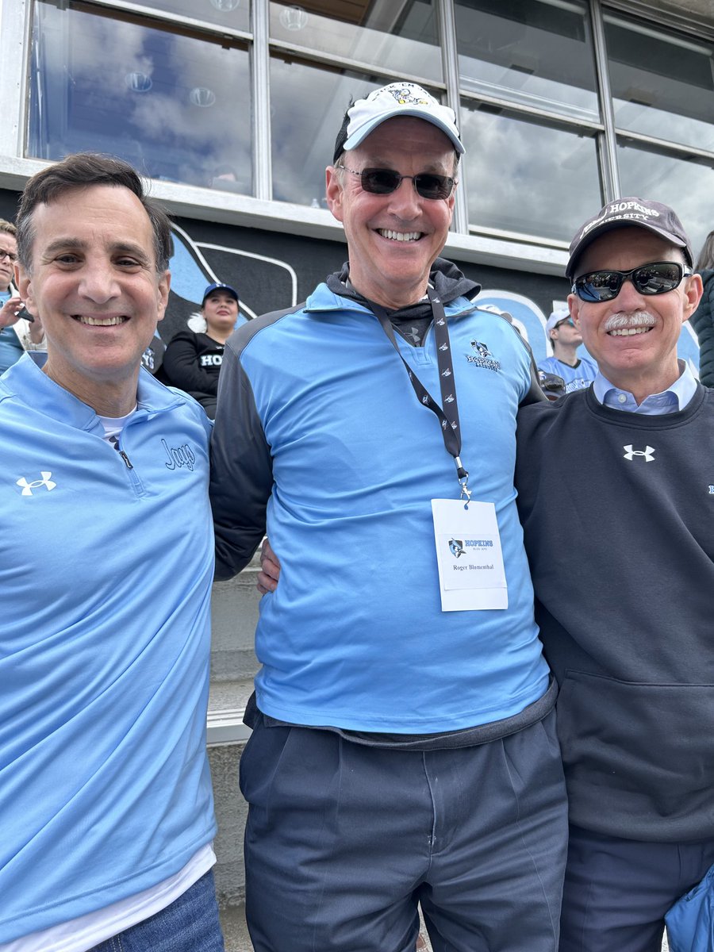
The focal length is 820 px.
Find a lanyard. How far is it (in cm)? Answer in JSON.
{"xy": [443, 381], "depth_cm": 112.1}
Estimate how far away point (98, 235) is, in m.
1.034
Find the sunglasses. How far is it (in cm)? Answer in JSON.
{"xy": [638, 277], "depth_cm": 111.8}
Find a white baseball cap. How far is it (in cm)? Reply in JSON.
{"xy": [392, 109], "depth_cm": 112.3}
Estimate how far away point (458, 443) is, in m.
1.086
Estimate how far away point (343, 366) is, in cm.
113.0
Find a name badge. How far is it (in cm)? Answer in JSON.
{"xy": [468, 556], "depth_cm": 105.5}
